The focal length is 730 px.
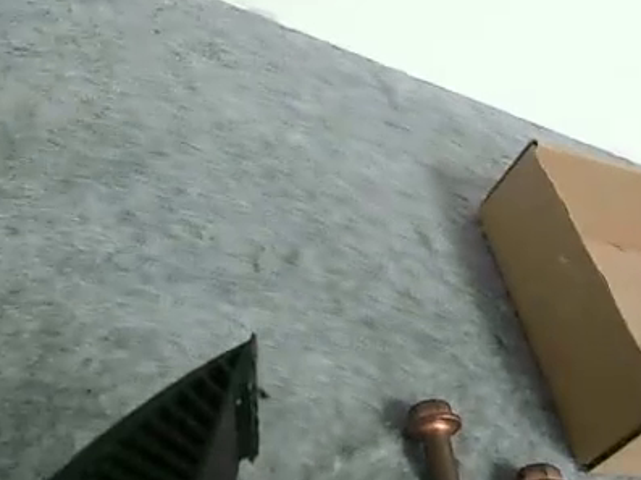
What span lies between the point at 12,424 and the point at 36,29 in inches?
8.06

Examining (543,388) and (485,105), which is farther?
(485,105)

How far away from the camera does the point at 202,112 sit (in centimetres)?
34.5

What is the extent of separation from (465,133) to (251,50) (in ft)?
0.451

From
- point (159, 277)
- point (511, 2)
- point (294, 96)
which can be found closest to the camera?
point (159, 277)

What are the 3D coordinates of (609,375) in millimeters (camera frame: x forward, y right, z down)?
(279, 109, 51)

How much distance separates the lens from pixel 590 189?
1.238ft

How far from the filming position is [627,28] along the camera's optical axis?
455mm

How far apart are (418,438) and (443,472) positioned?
0.053 feet

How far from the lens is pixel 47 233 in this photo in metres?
0.255

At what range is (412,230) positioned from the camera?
0.349m

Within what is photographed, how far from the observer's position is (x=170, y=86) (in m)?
0.350

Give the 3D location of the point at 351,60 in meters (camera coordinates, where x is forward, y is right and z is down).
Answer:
(0.446, 0.019, -0.109)

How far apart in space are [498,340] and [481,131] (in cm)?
17.5

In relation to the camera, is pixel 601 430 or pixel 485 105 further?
pixel 485 105

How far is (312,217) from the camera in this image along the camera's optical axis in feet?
1.063

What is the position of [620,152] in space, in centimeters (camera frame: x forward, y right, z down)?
(51.7, 21.0, -6.1)

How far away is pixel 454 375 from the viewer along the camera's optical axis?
0.290 metres

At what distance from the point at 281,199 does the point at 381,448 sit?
122 mm

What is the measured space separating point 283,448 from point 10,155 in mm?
150

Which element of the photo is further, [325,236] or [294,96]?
[294,96]

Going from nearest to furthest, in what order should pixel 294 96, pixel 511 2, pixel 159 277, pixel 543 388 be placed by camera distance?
pixel 159 277 → pixel 543 388 → pixel 294 96 → pixel 511 2

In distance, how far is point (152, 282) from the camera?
0.259 metres
